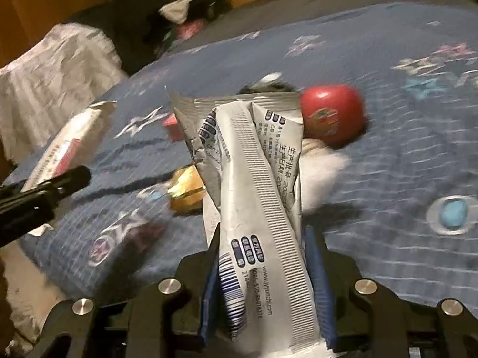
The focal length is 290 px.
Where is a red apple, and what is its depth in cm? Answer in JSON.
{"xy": [333, 110], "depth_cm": 32.0}
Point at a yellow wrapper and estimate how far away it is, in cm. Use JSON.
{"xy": [187, 192], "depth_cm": 30.7}
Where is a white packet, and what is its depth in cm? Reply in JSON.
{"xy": [76, 142], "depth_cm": 21.8}
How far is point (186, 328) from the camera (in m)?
0.063
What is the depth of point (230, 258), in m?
0.092
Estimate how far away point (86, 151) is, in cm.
22.2
